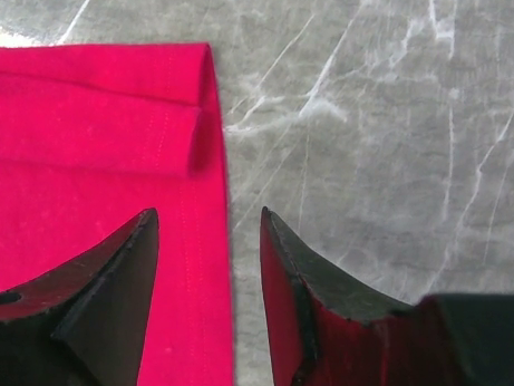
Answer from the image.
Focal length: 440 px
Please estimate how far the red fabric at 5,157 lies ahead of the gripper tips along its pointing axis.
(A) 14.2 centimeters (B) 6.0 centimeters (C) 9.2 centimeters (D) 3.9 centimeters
(B)
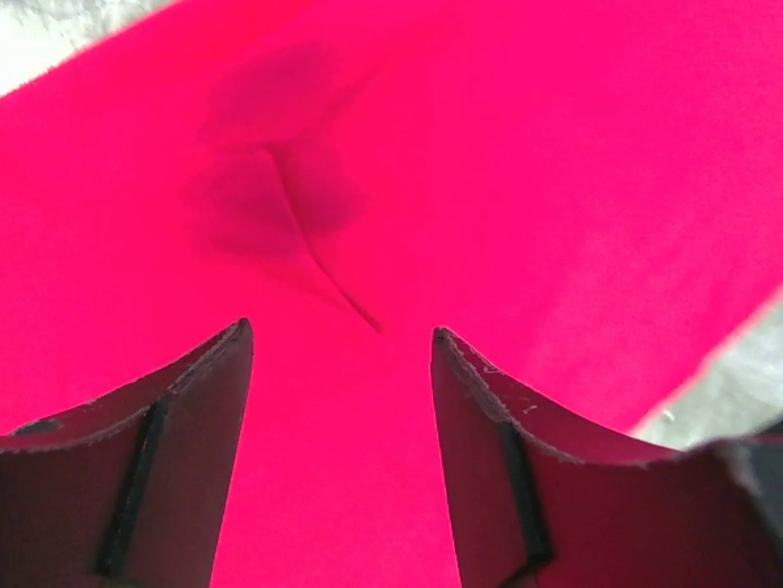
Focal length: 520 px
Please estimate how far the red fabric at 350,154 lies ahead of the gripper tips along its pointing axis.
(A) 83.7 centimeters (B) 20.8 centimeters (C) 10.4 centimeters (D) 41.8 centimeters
(C)
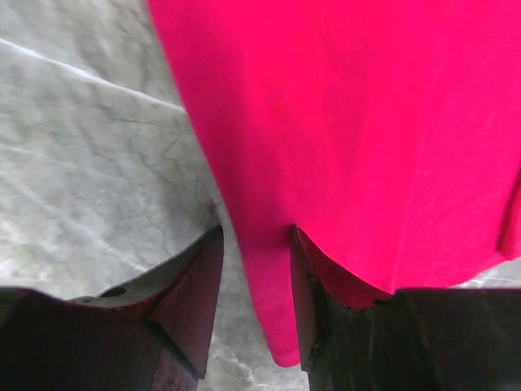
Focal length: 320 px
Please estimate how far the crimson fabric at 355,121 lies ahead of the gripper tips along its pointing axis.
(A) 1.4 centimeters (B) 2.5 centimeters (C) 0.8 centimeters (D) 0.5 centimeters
(B)
